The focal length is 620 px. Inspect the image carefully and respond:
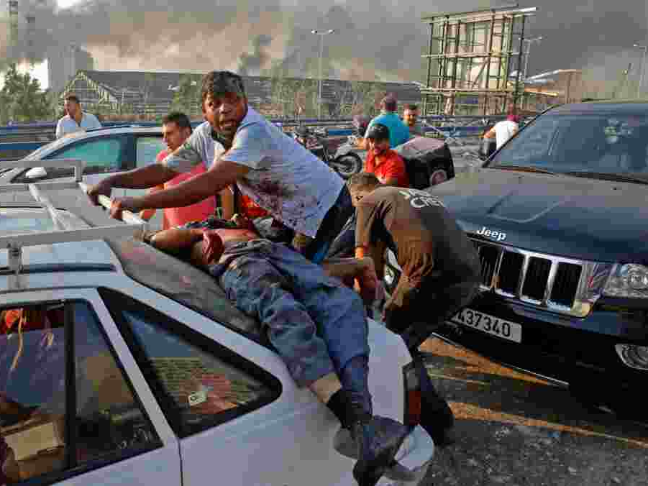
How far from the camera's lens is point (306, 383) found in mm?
1949

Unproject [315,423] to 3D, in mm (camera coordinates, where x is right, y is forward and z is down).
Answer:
(-28, 1975, 579)

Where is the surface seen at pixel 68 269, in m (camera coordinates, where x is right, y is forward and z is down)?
(-0.74, 1.79, 0.08)

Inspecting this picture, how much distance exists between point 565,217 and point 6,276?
2895 millimetres

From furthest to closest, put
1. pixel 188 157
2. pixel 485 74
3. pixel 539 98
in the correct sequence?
pixel 539 98 → pixel 485 74 → pixel 188 157

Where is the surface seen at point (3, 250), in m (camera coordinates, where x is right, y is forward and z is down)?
(-1.00, 1.94, 0.02)

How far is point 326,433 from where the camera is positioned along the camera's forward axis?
78.7 inches

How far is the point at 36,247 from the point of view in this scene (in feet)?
6.47

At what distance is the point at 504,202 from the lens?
152 inches

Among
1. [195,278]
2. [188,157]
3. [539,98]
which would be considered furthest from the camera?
[539,98]

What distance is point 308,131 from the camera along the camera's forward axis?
14.0 m

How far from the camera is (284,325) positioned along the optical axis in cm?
202

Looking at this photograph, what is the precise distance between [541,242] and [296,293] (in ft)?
5.49

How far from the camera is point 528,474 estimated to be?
9.88 feet

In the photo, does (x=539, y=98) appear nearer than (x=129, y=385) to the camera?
No

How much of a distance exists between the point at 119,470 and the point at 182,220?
2901mm

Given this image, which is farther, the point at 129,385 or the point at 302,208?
the point at 302,208

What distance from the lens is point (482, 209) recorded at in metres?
3.81

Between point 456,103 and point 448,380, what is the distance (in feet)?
110

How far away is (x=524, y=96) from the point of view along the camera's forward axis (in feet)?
126

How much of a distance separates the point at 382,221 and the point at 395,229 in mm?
124

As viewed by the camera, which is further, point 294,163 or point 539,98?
point 539,98

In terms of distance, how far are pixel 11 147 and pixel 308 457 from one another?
10.7 meters
